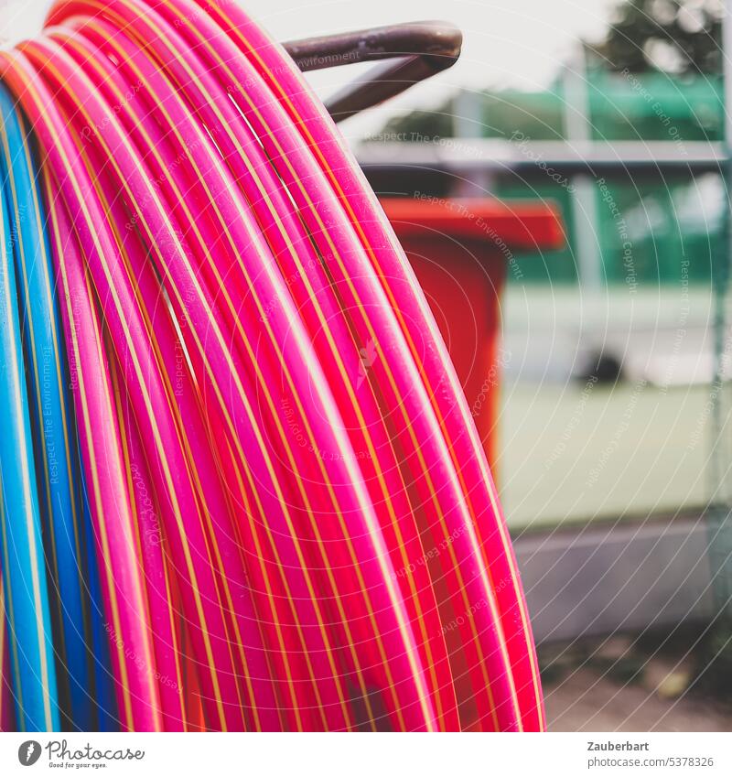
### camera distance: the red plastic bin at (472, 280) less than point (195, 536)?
no

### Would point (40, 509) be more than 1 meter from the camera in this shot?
yes

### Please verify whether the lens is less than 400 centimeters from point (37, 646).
yes

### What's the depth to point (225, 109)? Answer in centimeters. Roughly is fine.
roughly 215 centimeters

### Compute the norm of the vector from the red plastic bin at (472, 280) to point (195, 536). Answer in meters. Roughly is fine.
roughly 0.94 meters

